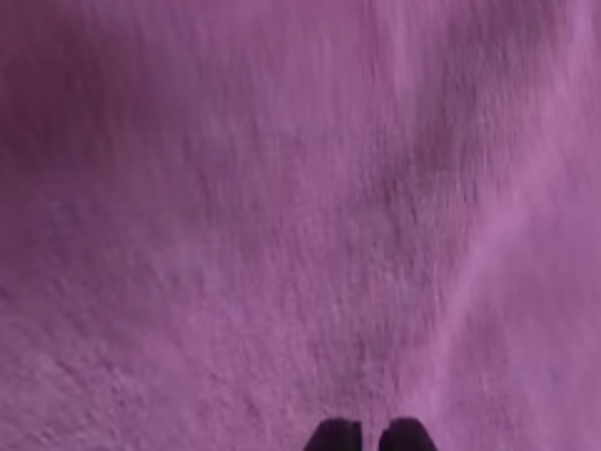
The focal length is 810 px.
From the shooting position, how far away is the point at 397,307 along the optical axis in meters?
0.19

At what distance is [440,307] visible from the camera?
0.19 metres

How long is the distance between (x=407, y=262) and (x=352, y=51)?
1.98 inches

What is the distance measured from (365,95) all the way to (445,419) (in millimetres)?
78

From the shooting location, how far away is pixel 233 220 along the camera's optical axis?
0.17 metres

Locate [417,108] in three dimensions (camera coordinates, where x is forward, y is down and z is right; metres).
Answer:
(0.191, -0.028, 0.028)

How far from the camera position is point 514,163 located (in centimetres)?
20.4

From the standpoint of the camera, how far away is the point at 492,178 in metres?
0.20

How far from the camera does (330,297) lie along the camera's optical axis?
7.03 inches

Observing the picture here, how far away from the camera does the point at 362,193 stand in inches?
7.21

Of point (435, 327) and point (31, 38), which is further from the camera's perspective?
point (435, 327)

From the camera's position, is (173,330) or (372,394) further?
(372,394)

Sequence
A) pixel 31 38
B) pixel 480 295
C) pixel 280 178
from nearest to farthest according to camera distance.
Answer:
pixel 31 38 < pixel 280 178 < pixel 480 295

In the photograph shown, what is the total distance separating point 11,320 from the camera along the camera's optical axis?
0.15 meters

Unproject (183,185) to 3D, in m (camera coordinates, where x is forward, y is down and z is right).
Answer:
(0.164, -0.008, -0.023)

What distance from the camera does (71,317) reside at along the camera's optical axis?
0.506 feet

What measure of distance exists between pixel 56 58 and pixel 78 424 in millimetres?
68

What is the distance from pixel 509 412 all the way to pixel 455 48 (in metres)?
0.09

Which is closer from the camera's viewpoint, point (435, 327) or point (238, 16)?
point (238, 16)

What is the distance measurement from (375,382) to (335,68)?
0.232 ft

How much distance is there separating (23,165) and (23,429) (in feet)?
0.15

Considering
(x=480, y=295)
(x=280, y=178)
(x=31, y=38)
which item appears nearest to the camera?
(x=31, y=38)

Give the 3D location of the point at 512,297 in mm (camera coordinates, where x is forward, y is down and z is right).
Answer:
(203, 18, 54)
